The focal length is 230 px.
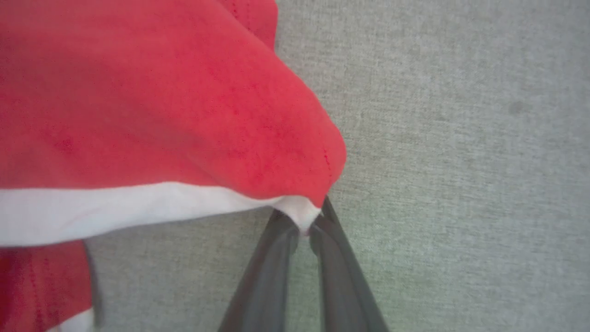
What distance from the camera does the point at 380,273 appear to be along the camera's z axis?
99 mm

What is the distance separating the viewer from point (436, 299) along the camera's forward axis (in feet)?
0.323

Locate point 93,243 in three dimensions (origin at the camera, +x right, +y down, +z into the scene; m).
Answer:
(-0.089, 0.035, 0.097)

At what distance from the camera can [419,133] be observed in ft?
0.338

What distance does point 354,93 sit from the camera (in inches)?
4.08

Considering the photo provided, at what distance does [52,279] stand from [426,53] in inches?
7.61

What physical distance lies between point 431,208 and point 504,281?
0.157ft

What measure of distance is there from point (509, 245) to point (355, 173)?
7.8 cm

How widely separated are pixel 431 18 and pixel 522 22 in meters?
0.052

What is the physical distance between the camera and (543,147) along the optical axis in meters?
0.105

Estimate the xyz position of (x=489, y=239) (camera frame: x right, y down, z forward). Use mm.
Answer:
(87, 34, 100)

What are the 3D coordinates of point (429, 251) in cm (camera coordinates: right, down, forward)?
(5.9, 3.8, 9.9)

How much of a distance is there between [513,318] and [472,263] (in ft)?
0.112

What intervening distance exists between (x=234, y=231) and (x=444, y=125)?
4.16 inches

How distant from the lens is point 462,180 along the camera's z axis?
102 mm

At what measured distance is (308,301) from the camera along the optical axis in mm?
98

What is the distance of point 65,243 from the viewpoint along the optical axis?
0.092 meters

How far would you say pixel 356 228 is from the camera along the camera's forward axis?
0.326 feet
